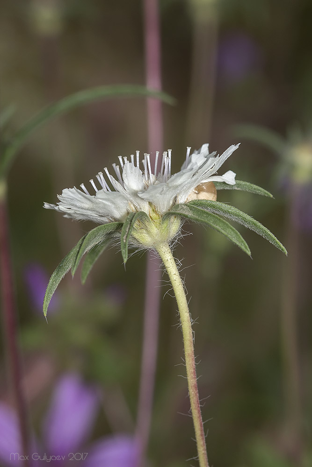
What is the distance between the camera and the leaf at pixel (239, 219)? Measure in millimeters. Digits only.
107

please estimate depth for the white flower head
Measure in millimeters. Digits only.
111

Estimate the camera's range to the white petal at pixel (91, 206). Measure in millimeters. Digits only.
108

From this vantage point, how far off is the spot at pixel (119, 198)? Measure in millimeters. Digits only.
106

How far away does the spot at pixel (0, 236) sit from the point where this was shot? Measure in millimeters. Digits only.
141

